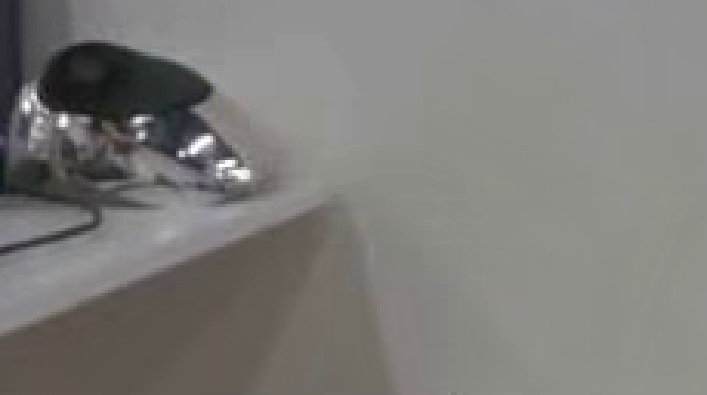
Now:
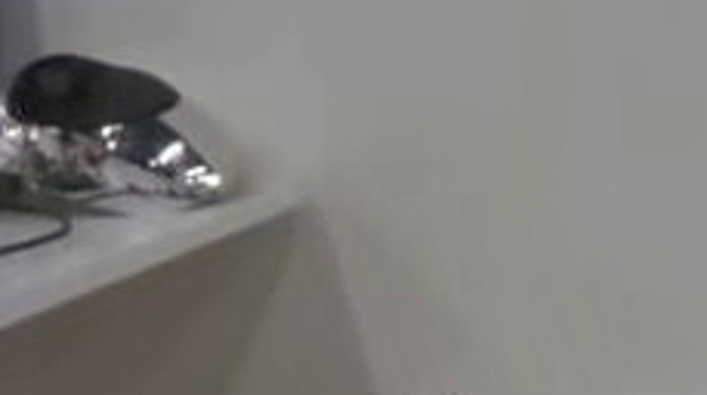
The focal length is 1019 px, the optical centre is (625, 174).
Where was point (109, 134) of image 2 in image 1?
[140, 124]
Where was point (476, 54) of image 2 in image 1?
[511, 55]
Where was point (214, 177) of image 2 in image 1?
[244, 171]
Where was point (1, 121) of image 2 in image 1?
[32, 107]
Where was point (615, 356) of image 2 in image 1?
[641, 365]
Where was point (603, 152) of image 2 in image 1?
[636, 159]
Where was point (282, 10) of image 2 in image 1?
[316, 5]
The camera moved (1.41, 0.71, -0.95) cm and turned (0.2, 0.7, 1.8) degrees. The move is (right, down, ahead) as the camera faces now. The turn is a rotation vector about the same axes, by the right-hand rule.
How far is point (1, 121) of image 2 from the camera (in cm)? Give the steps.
Same point in image 1: (32, 107)
Lens distortion: too large to triangulate
Depth by eye ≈ 74.1 cm
